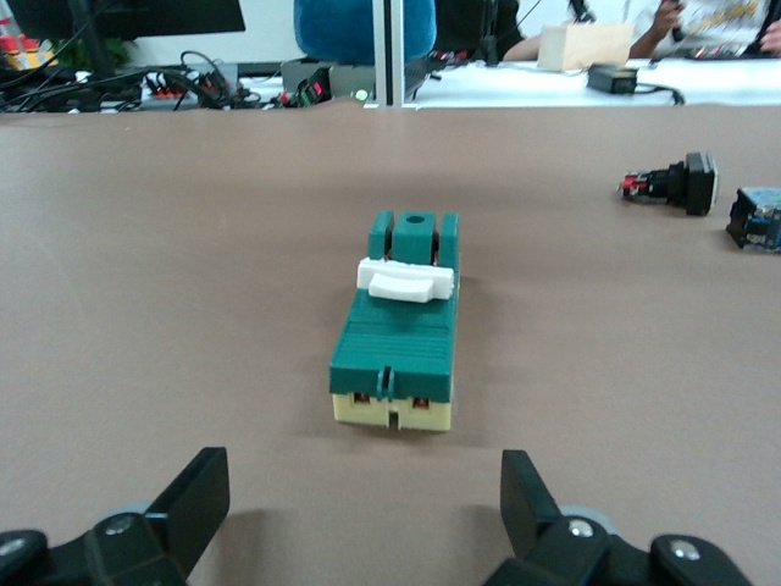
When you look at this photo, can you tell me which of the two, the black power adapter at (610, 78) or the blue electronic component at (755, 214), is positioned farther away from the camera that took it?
the black power adapter

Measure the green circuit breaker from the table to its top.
47 mm

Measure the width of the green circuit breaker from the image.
42 mm

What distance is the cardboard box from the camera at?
1057 mm

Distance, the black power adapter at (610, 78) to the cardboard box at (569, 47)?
287 mm

